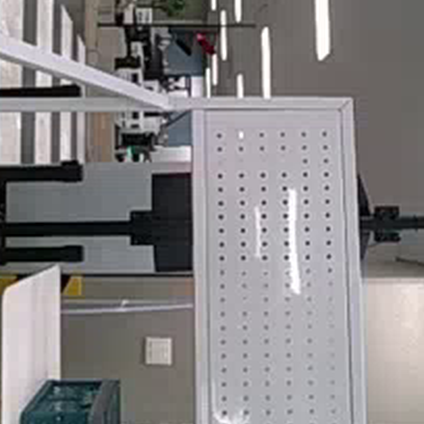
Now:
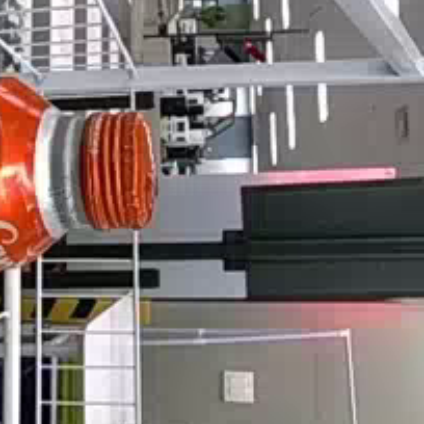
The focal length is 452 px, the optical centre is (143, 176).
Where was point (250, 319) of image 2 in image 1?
[170, 291]
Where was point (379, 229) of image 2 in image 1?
hidden
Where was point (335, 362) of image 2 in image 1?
hidden
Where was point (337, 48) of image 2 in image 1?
[279, 45]
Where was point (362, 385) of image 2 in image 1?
hidden
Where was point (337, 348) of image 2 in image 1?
hidden
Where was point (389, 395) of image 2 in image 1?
hidden
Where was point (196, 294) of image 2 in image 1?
[123, 269]
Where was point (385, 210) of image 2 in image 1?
hidden
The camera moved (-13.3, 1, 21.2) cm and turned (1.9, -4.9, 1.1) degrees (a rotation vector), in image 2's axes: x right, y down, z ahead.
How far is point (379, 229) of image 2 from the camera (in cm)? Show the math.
Same point in image 1: hidden, so can't triangulate
Depth by eye ≈ 118.5 cm
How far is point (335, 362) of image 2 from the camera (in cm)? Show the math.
Same point in image 1: hidden, so can't triangulate
Depth by eye ≈ 180.1 cm
